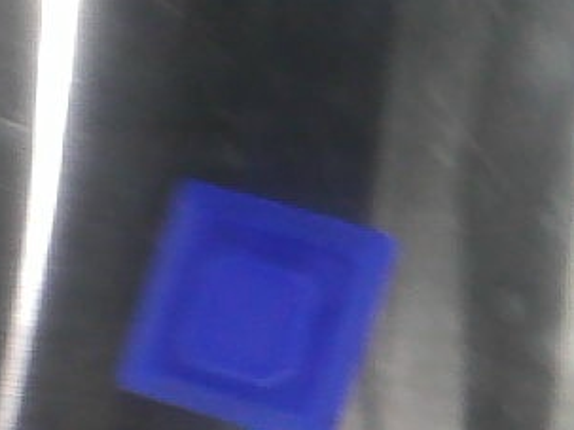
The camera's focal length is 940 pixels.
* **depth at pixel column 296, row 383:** 0.23 m
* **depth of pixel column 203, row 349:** 0.22 m
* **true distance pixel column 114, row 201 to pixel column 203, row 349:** 0.06 m
